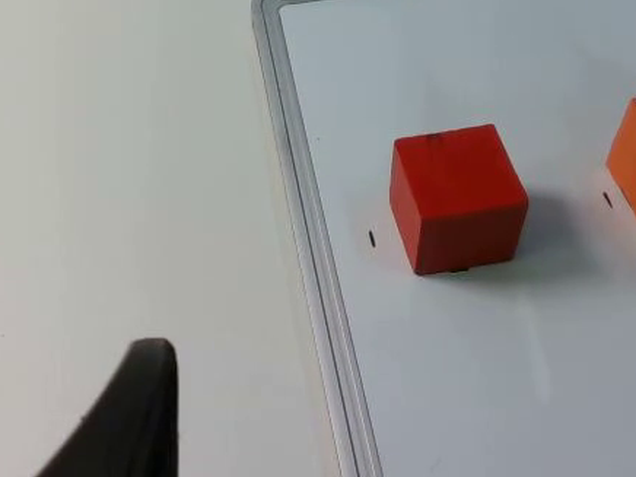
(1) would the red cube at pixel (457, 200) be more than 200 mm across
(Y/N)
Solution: N.
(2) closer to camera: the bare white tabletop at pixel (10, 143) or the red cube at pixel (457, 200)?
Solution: The red cube.
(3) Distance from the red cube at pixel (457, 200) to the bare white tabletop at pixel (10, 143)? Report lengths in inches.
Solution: 10.2 in.
